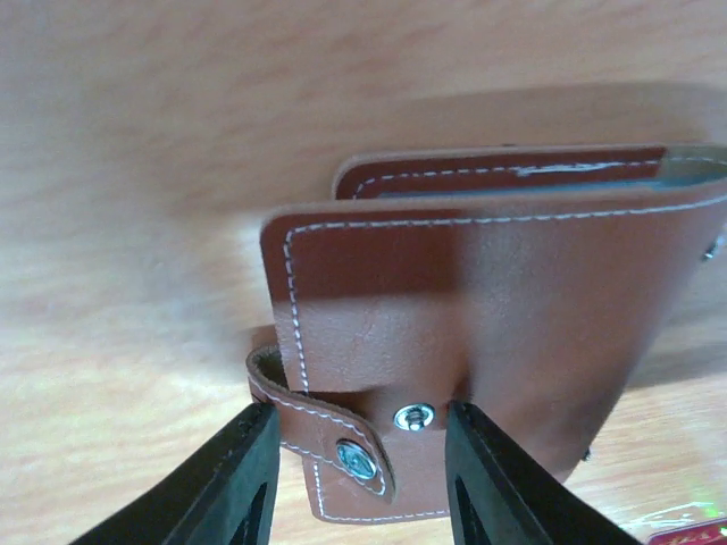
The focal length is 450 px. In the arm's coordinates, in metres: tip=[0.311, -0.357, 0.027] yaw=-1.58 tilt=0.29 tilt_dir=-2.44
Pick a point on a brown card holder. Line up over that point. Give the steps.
Brown card holder: at (516, 277)
Spot straight below the gripper: (362, 426)
Gap right in the image ≈ 0.026 m
Gap up in the image ≈ 0.039 m
Image right, in the arm's axes = (cos(yaw), sin(yaw)) = (cos(-1.58), sin(-1.58)) = (-0.009, -1.000)
Image up, in the arm's axes = (-sin(yaw), cos(yaw)) = (1.000, -0.009)
Move = gap right · image right + gap up · image up = 0.026 · (-0.009, -1.000) + 0.039 · (1.000, -0.009) = (0.039, -0.026) m
New position = tip + move = (0.311, -0.357) + (0.039, -0.026) = (0.350, -0.383) m
Length of the move = √(0.039² + (-0.026)²) = 0.047 m
Lined up to begin with (within 0.02 m)? 0.047 ≥ 0.02, so no
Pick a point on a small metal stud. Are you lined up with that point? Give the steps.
Small metal stud: at (415, 417)
Spot straight below the gripper: (362, 426)
Gap right in the image ≈ 0.011 m
Gap up in the image ≈ 0.003 m
Image right, in the arm's axes = (cos(yaw), sin(yaw)) = (cos(-1.58), sin(-1.58)) = (-0.009, -1.000)
Image up, in the arm's axes = (-sin(yaw), cos(yaw)) = (1.000, -0.009)
Move = gap right · image right + gap up · image up = 0.011 · (-0.009, -1.000) + 0.003 · (1.000, -0.009) = (0.003, -0.011) m
New position = tip + move = (0.311, -0.357) + (0.003, -0.011) = (0.314, -0.368) m
Length of the move = √(0.003² + (-0.011)²) = 0.011 m
Lined up (within 0.02 m)? 0.011 < 0.02, so yes
